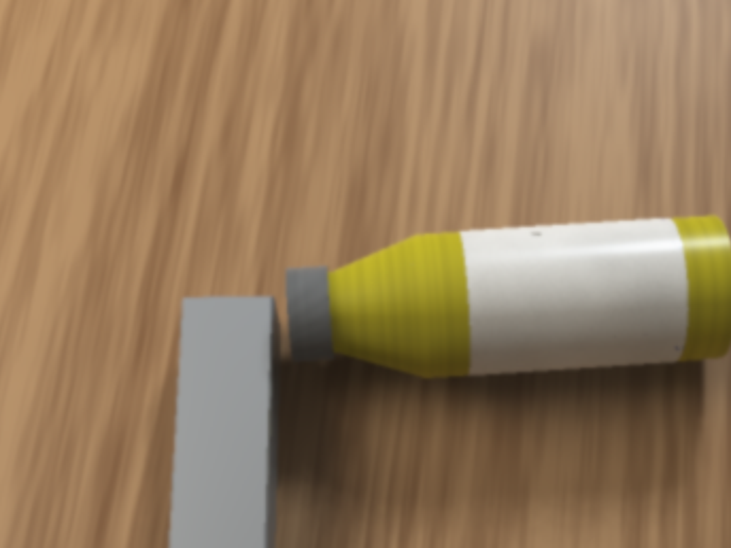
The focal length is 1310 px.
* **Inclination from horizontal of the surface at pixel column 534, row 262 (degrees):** 4 deg
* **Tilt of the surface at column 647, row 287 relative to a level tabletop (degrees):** 22 deg
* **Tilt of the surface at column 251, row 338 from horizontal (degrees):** 0 deg
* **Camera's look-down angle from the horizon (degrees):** 63 deg
